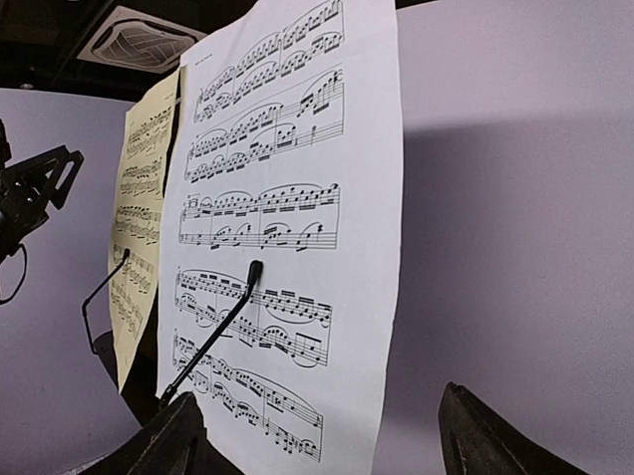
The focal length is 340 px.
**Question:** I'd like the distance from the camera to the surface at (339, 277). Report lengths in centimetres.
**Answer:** Depth: 12.8 cm.

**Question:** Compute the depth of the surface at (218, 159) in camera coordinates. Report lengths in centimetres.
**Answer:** Depth: 20.5 cm.

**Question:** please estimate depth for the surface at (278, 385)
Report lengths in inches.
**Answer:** Its depth is about 5.6 in.

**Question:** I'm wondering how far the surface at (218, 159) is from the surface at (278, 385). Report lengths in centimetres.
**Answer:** My estimate is 13.9 cm.

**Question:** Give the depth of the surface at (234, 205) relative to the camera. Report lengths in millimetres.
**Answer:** Depth: 185 mm.

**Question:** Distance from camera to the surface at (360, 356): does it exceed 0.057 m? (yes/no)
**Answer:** Yes.

